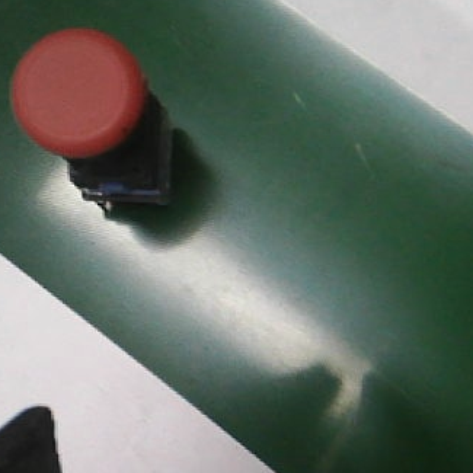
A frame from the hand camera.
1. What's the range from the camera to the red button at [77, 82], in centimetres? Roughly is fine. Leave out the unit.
20
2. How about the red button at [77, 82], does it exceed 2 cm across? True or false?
True.
